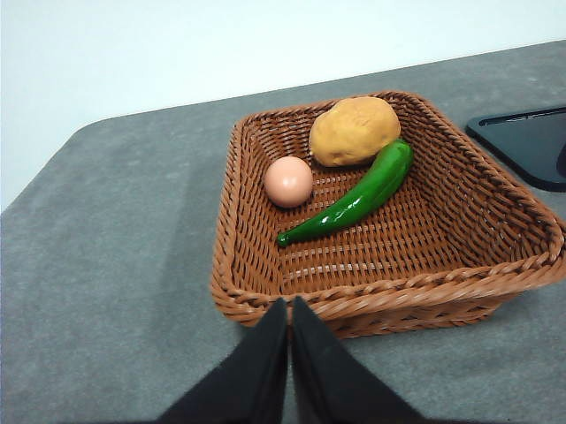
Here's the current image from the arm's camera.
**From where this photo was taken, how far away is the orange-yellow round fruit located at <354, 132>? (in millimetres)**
370

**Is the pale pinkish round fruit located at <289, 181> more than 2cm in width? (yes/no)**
yes

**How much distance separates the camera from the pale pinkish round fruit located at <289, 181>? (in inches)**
13

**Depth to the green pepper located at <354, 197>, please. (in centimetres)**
32

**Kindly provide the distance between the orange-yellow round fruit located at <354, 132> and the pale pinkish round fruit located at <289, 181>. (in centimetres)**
8

